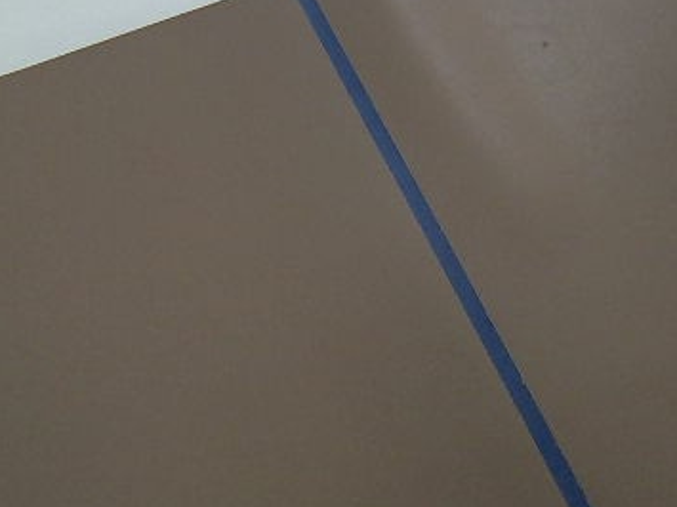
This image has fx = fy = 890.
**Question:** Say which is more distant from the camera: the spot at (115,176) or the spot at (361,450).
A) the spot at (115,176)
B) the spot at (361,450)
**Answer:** A

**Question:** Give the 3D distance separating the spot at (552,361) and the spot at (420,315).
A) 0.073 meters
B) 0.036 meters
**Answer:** A

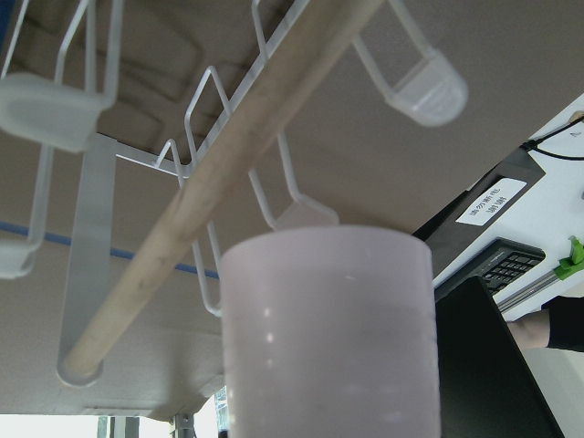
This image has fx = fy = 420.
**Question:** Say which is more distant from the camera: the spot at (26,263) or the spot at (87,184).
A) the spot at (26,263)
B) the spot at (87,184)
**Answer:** B

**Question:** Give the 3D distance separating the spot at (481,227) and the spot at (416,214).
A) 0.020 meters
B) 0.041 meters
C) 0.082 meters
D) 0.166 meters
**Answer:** D

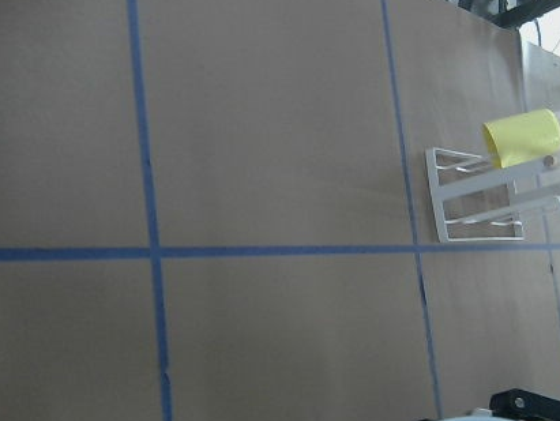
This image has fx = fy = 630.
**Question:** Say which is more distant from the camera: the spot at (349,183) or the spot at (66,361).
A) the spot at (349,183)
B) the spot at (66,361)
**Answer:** A

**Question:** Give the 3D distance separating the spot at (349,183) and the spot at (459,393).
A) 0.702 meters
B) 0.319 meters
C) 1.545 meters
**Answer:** B

